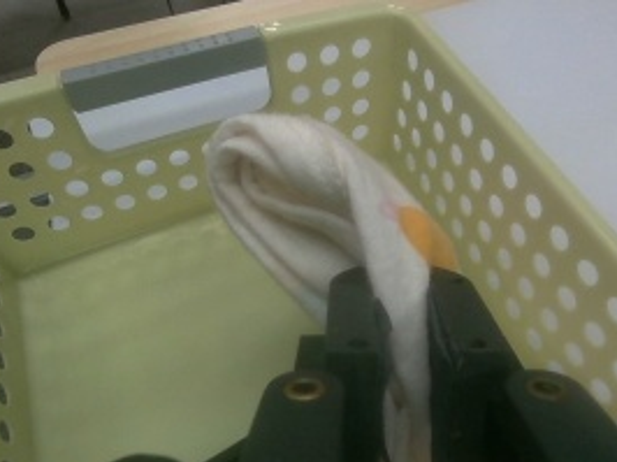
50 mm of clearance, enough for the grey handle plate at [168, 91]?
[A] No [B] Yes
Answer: B
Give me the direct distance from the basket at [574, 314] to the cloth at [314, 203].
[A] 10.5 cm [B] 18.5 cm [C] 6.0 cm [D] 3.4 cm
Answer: A
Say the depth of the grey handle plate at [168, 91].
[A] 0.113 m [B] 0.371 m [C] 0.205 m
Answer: C
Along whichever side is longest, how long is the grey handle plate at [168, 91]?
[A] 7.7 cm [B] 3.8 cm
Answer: A
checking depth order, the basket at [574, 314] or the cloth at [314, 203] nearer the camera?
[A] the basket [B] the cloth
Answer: B
